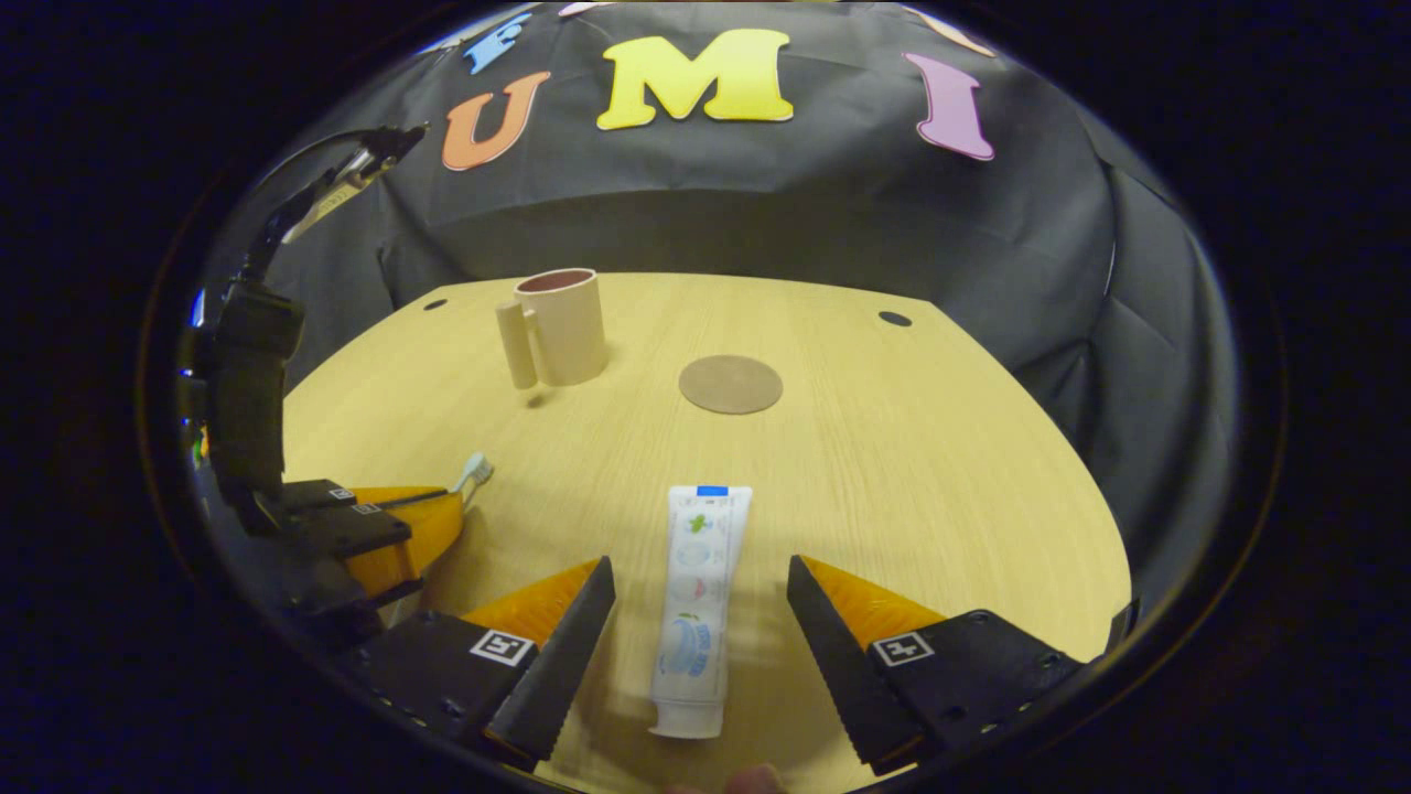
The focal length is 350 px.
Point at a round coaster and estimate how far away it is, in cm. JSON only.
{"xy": [732, 384], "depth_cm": 29.5}
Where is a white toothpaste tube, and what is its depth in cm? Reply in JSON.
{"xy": [708, 508], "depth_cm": 18.4}
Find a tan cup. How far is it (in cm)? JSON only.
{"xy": [551, 318], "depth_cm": 24.4}
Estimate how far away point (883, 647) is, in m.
0.06
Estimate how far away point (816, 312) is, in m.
0.45
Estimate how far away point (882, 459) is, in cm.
22.6
